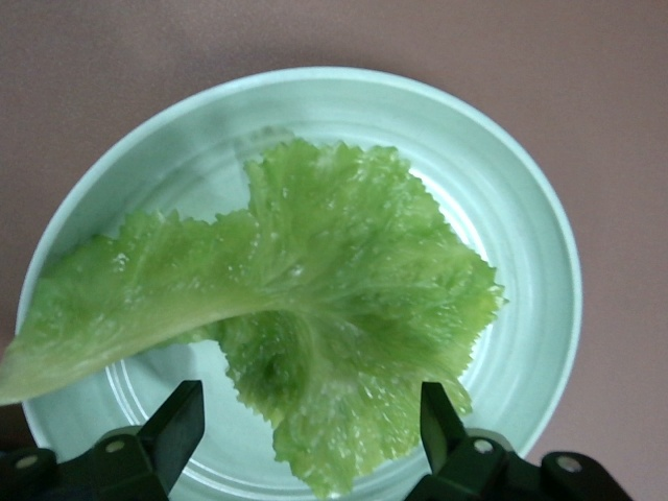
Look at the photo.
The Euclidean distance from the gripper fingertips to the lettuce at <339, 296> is 53 mm.
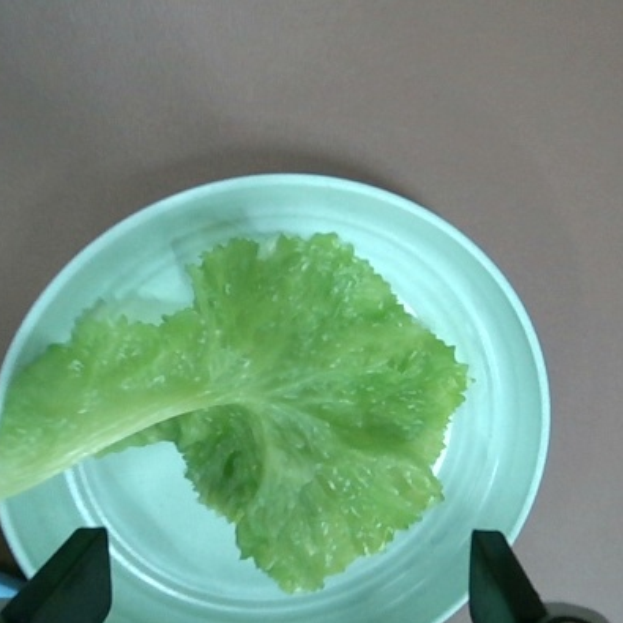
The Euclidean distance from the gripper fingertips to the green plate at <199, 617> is 100 mm.
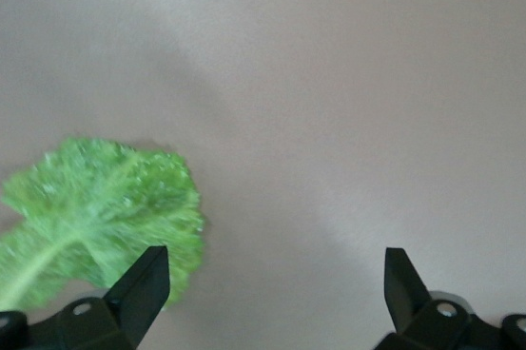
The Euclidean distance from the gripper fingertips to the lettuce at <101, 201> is 149 mm.
